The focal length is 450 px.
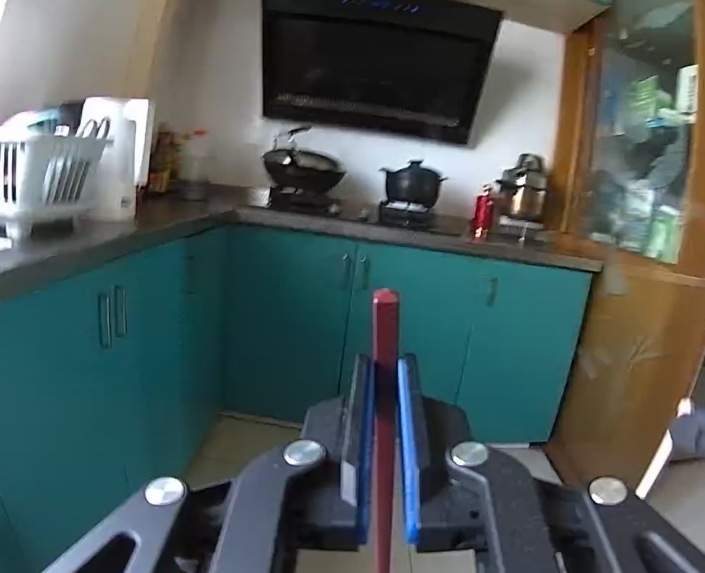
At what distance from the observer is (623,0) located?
1233 mm

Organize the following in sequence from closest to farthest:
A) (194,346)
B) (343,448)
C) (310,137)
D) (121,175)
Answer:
(343,448) → (121,175) → (194,346) → (310,137)

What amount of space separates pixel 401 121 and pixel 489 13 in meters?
0.591

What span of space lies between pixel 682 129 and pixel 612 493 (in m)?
1.392

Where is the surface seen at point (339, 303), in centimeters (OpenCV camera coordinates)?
(-4.4, 5.6, 149.9)

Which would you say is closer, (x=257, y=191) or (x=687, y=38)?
(x=687, y=38)

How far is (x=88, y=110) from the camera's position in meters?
0.783

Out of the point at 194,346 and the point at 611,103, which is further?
the point at 611,103

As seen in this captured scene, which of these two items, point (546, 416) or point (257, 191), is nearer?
point (546, 416)

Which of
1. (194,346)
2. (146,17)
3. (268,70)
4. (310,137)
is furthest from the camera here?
(310,137)

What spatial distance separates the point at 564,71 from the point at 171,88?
182.5 centimetres

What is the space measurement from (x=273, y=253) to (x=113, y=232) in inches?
28.96

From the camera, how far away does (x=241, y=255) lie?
1467 millimetres

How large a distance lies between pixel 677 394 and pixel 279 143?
1489 mm

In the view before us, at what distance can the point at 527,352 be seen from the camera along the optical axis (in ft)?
5.002

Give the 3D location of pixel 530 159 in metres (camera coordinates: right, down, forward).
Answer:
(0.759, -0.541, 1.758)

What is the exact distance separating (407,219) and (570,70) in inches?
43.15

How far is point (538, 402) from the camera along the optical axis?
157.6 centimetres

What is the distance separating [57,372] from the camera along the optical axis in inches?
23.21

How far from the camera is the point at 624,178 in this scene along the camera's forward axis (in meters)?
1.344

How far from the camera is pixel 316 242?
1.453 metres

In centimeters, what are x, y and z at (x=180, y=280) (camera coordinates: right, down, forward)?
(-44.1, -1.0, 109.1)

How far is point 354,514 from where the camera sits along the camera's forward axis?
0.068m
